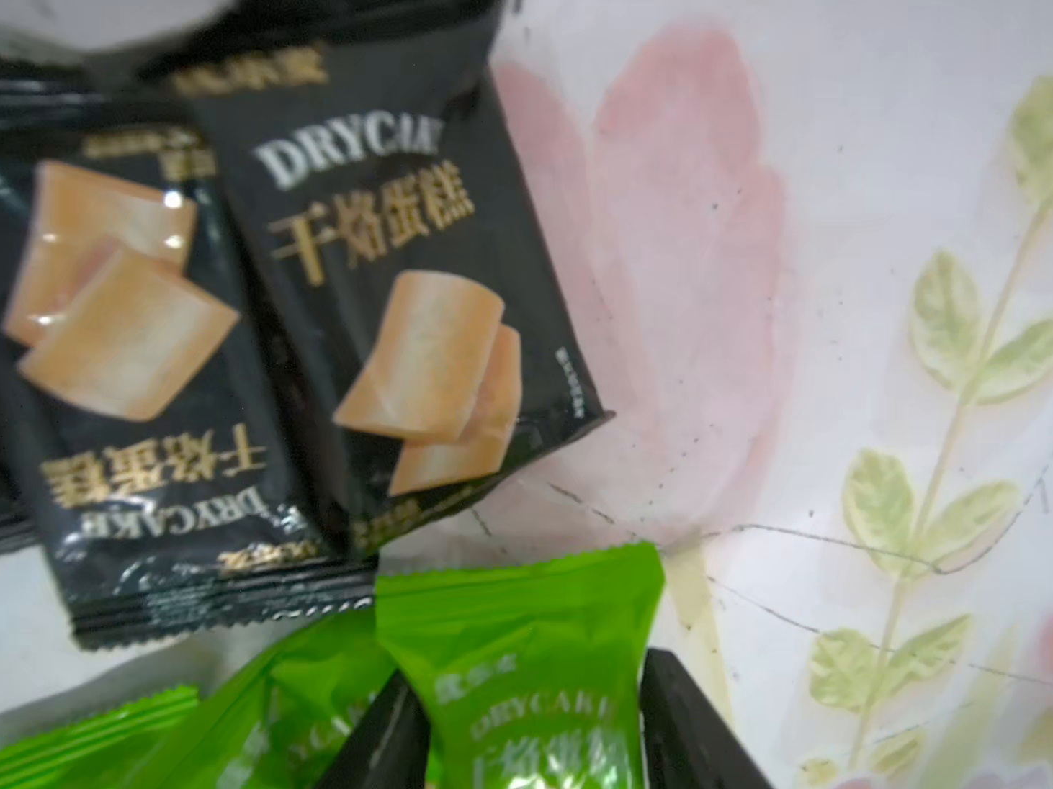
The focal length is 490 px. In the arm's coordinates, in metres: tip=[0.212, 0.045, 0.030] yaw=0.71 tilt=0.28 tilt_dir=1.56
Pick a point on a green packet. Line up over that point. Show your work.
Green packet: pixel (560, 769)
Going straight down, the gripper lands at: (534, 684)
Gap right in the picture ≈ 0.002 m
Gap up in the picture ≈ -0.003 m
Picture right, in the arm's axes = (cos(yaw), sin(yaw)) = (cos(0.71), sin(0.71)) = (0.758, 0.652)
Picture up, in the arm's axes = (-sin(yaw), cos(yaw)) = (-0.652, 0.758)
Move = gap right × picture right + gap up × picture up = 0.002 × (0.758, 0.652) + (-0.003) × (-0.652, 0.758) = (0.003, -0.001) m
New position = tip + move = (0.212, 0.045) + (0.003, -0.001) = (0.215, 0.044) m
Length of the move = √(0.003² + (-0.001)²) = 0.003 m
Lined up before the move (within 0.02 m)? 0.003 < 0.02, so yes
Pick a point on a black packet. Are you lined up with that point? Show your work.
Black packet: pixel (152, 461)
Going straight down, the gripper lands at: (534, 684)
Gap right in the picture ≈ -0.060 m
Gap up in the picture ≈ 0.047 m
Picture right, in the arm's axes = (cos(yaw), sin(yaw)) = (cos(0.71), sin(0.71)) = (0.758, 0.652)
Picture up, in the arm's axes = (-sin(yaw), cos(yaw)) = (-0.652, 0.758)
Move = gap right × picture right + gap up × picture up = -0.060 × (0.758, 0.652) + 0.047 × (-0.652, 0.758) = (-0.076, -0.003) m
New position = tip + move = (0.212, 0.045) + (-0.076, -0.003) = (0.136, 0.042) m
Length of the move = √((-0.076)² + (-0.003)²) = 0.076 m
Lined up (within 0.02 m)? 0.076 ≥ 0.02, so no
